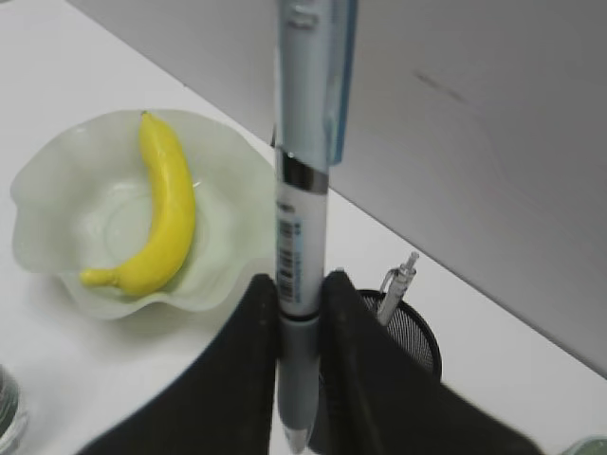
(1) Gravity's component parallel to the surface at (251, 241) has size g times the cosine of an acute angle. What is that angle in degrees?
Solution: 37
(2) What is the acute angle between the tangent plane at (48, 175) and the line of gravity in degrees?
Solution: 55
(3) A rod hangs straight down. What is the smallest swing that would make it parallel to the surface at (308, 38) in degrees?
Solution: 18
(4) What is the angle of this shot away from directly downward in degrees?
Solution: 39
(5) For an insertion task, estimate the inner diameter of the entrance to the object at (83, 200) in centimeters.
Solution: 20
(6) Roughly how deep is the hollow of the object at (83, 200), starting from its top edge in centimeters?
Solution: 5
